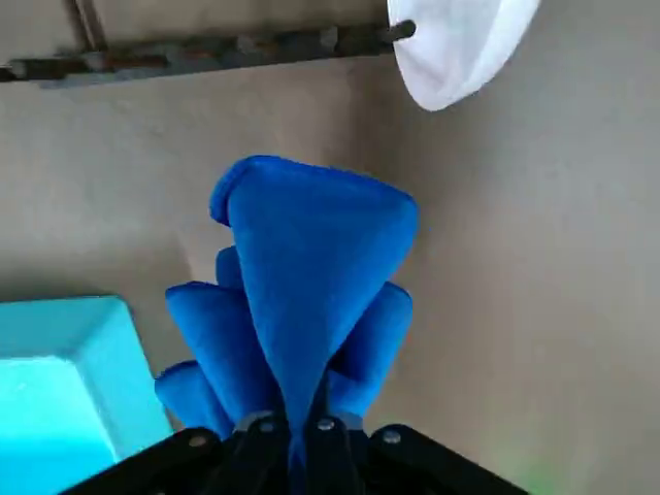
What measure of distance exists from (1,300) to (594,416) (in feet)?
2.168

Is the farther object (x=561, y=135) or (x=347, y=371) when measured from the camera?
(x=561, y=135)

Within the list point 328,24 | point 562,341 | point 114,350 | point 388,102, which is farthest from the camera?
point 562,341

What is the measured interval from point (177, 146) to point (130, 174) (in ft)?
0.166

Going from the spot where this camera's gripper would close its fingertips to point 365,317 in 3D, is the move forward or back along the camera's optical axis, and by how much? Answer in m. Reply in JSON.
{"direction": "forward", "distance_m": 0.031}

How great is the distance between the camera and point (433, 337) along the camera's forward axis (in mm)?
416

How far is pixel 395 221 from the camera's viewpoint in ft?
0.545

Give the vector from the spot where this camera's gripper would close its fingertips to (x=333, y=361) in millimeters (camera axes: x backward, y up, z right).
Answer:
(-25, 4, 10)

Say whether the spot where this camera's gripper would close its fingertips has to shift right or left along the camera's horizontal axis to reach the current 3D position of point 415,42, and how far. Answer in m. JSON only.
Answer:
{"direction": "right", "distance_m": 0.058}

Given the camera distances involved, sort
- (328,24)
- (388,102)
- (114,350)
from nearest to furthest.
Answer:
(328,24), (388,102), (114,350)

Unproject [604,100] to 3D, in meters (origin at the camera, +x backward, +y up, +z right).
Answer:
(-0.313, 0.118, 0.216)

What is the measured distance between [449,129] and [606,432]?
0.430m

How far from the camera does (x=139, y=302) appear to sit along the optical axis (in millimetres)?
396

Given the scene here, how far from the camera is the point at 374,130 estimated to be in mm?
323

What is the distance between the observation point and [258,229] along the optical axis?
0.531ft

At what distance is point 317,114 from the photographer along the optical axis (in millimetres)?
317

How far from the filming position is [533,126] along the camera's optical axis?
1.055 ft

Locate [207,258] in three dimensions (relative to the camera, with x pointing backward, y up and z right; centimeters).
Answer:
(-37.4, -0.8, -11.6)

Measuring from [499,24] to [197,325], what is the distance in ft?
0.542

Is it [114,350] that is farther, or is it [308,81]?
[114,350]

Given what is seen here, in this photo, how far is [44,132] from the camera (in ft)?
1.058

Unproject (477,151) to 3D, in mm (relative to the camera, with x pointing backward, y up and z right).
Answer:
(-331, 82, 122)

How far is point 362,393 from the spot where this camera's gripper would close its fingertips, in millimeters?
31

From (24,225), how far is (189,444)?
362mm

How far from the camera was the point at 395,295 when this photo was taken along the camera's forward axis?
0.634 feet

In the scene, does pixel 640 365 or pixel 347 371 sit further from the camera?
pixel 640 365

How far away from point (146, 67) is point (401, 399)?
40.7 cm
